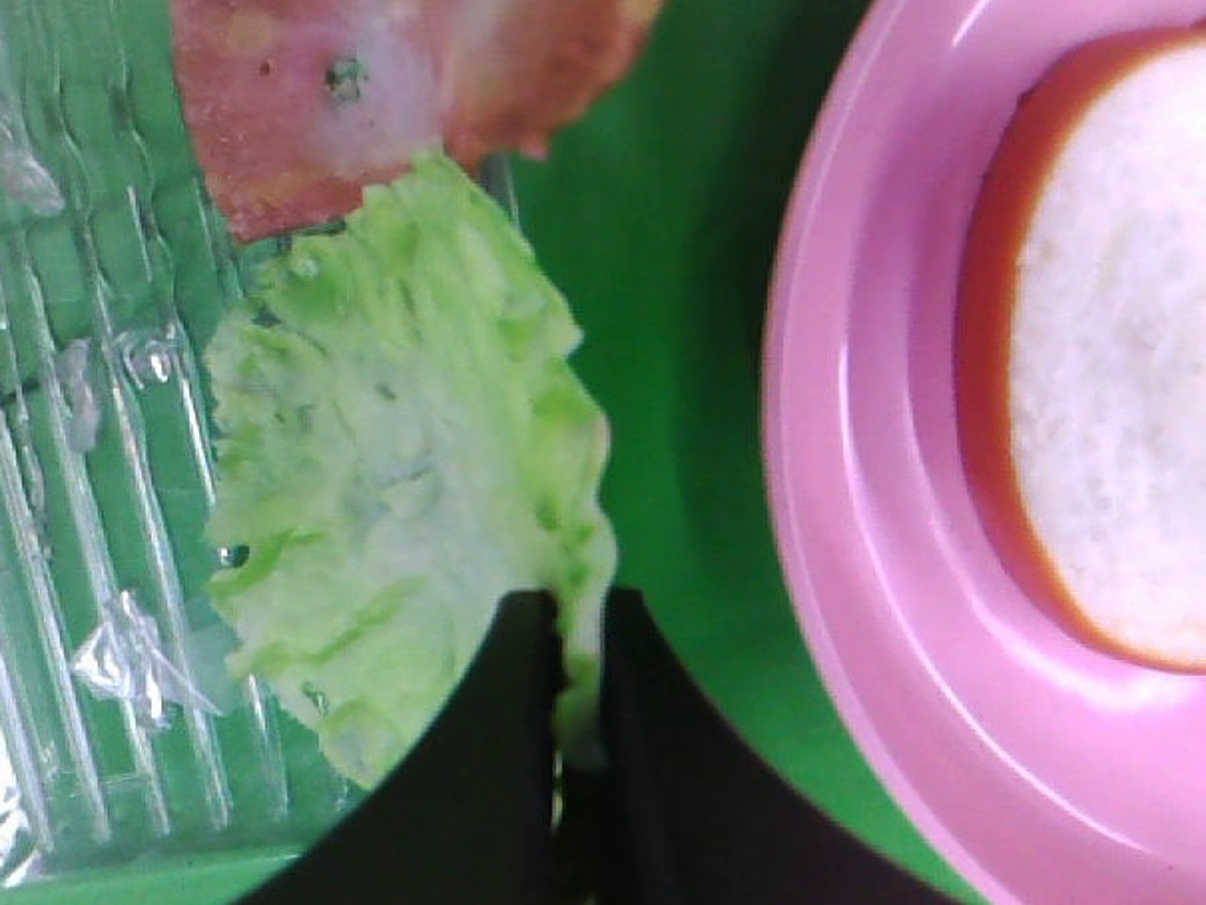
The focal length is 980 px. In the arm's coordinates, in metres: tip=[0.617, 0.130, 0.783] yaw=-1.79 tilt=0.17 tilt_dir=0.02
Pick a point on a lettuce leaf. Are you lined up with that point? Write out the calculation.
Lettuce leaf: at (391, 469)
Where the gripper would land: (569, 528)
Error right in the picture: about -0.025 m
Error up in the picture: about 0.017 m
Picture right, in the arm's axes = (cos(yaw), sin(yaw)) = (cos(-1.79), sin(-1.79)) = (-0.217, -0.976)
Picture up, in the arm's axes = (-sin(yaw), cos(yaw)) = (0.976, -0.217)
Move = error right * picture right + error up * picture up = -0.025 * (-0.217, -0.976) + 0.017 * (0.976, -0.217) = (0.022, 0.021) m
Goal = tip + move = (0.617, 0.130) + (0.022, 0.021) = (0.639, 0.151) m
Distance to move = sqrt(0.022^2 + 0.021^2) = 0.030 m
Lined up (within 0.02 m)? 0.030 >= 0.02, so no
